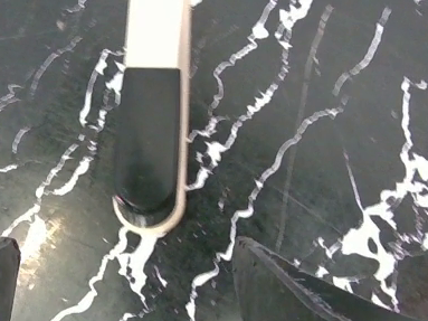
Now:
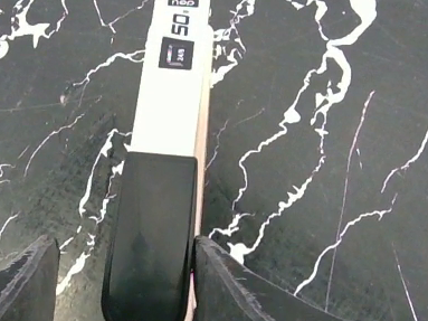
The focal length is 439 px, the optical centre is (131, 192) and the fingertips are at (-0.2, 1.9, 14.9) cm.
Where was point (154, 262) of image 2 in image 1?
[150, 152]
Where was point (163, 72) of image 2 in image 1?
out of view
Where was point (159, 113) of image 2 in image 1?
[145, 33]
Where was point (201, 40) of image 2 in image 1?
out of view
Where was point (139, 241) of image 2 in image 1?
[138, 136]
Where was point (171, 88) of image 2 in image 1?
[157, 12]
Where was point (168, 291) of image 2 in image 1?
[162, 173]
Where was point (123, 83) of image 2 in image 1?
[114, 8]
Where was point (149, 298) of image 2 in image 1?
[147, 178]
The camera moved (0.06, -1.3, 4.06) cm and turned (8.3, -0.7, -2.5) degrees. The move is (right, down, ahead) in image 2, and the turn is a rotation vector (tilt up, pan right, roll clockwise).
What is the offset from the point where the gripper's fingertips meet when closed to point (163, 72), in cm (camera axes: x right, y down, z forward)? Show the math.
Same point in image 1: out of view, so can't triangulate
Depth by eye ≈ 15.9 cm
Right of the camera = (x - centre x) × depth / focal length = (163 - 131) × 15.9 / 439 = 1.2 cm
Down from the camera = (y - centre y) × depth / focal length = (72 - 192) × 15.9 / 439 = -4.3 cm
From the fingertips = (right, down, depth) - fingertips = (1.2, -4.3, 15.9) - (-0.2, 1.9, 14.9) = (1.4, -6.2, 1.0) cm
Between the fingers? no
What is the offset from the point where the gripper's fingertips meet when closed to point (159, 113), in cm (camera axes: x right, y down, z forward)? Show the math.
Same point in image 1: (145, 33)
Lens distortion: small, but the point shifts too little to triangulate reliably
Depth by eye ≈ 15.3 cm
Right of the camera = (x - centre x) × depth / focal length = (159 - 131) × 15.3 / 439 = 1.0 cm
Down from the camera = (y - centre y) × depth / focal length = (113 - 192) × 15.3 / 439 = -2.8 cm
From the fingertips = (right, down, depth) - fingertips = (1.0, -2.8, 15.3) - (-0.2, 1.9, 14.9) = (1.2, -4.7, 0.4) cm
Between the fingers? no
